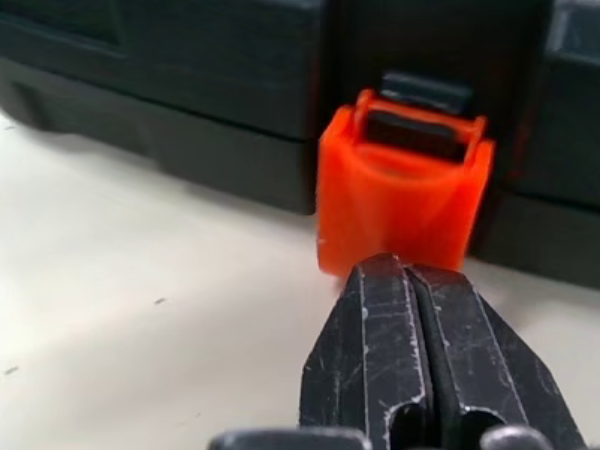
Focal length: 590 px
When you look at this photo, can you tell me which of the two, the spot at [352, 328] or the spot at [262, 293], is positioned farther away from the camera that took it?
The spot at [262, 293].
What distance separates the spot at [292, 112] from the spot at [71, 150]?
65 mm.
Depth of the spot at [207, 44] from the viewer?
99 mm.
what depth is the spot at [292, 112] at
104 mm.
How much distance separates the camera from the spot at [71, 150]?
143 mm.
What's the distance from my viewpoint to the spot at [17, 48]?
121 mm.
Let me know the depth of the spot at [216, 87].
106 mm.
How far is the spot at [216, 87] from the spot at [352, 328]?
54 mm.
